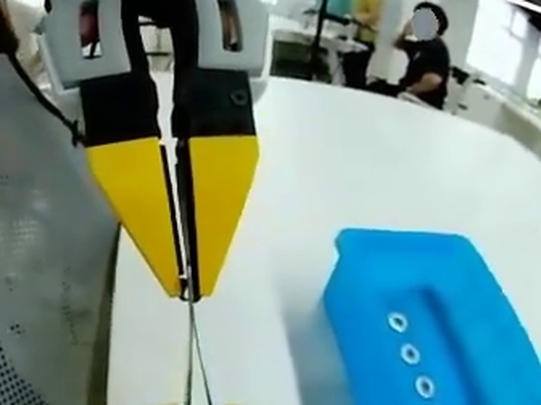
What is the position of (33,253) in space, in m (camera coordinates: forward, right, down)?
(0.162, -0.138, 0.027)

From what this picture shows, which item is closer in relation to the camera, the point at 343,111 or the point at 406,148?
the point at 406,148

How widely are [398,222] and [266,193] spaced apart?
0.449 ft

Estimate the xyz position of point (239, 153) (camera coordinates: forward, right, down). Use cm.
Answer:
(9.5, -0.9, -1.4)

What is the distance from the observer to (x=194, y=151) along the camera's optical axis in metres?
0.09

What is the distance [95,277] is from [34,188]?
0.242 ft

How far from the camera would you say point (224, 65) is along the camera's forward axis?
98 mm

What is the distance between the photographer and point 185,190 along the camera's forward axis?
9.2cm

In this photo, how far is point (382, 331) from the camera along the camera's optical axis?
15.1 cm

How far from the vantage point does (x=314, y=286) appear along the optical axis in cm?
23.4

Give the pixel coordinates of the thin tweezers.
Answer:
(194, 362)

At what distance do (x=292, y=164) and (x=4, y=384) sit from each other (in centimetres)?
33.6

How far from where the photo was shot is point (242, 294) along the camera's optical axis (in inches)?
8.45

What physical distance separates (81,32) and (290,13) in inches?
174.81

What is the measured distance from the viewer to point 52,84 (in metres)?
0.08

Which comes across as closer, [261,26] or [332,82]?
[261,26]

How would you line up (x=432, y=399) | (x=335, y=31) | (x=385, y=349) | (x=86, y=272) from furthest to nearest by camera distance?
(x=335, y=31) > (x=86, y=272) > (x=432, y=399) > (x=385, y=349)

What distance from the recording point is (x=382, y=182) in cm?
39.2
